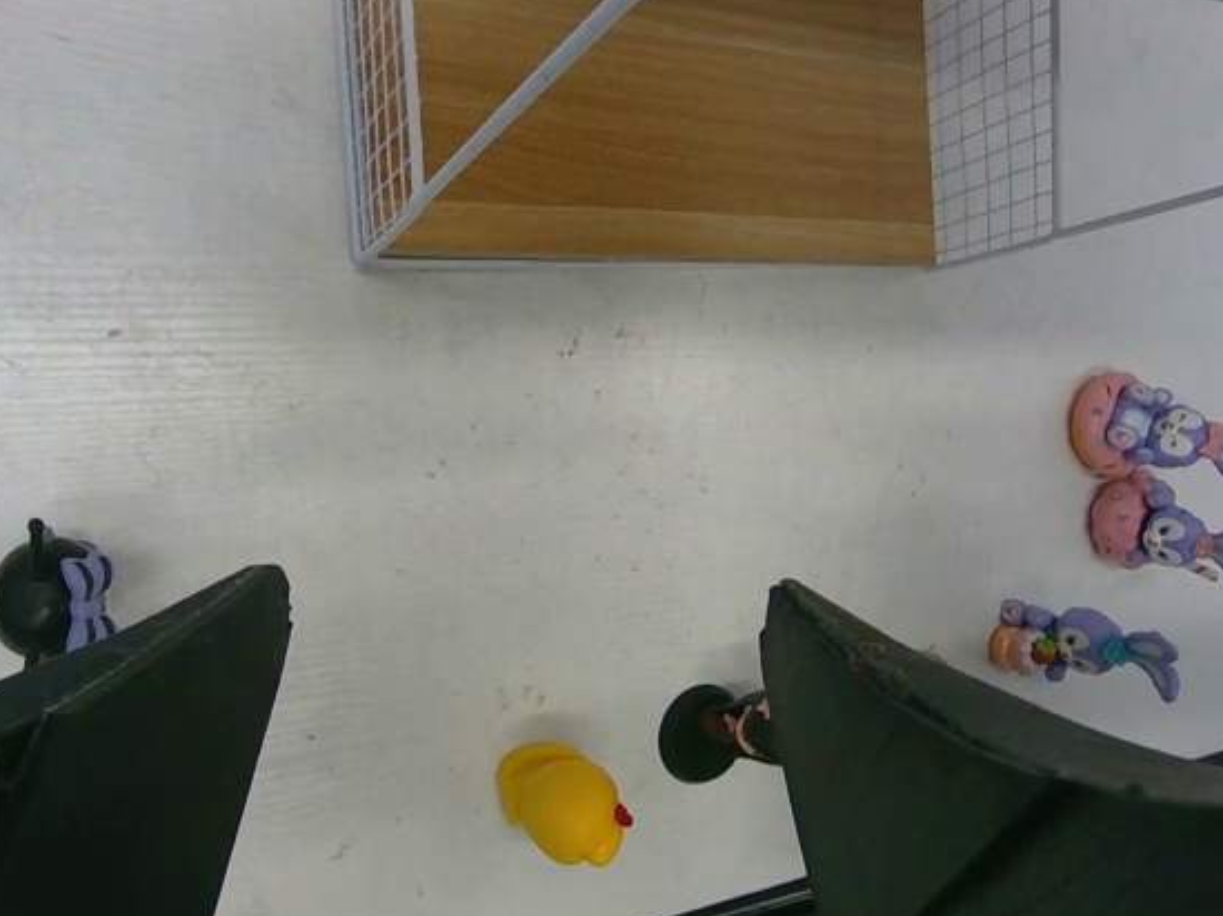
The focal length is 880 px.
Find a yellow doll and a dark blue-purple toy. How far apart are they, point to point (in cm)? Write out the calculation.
Yellow doll: pixel (561, 803), depth ≈ 33.4 cm
Dark blue-purple toy: pixel (52, 594), depth ≈ 25.1 cm
Difference across the image ≈ 17.3 cm
Depth difference = 33.4 − 25.1 = 8.3 cm
Total distance = √(difference across the image² + depth difference²) = √(17.3² + 8.3²) = 19.2 cm
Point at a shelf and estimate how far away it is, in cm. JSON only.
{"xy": [679, 138], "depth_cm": 37.9}
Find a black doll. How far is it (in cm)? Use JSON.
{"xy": [701, 732], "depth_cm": 40.8}
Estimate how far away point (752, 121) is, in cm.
39.5
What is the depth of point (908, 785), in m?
0.087
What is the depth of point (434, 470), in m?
0.355
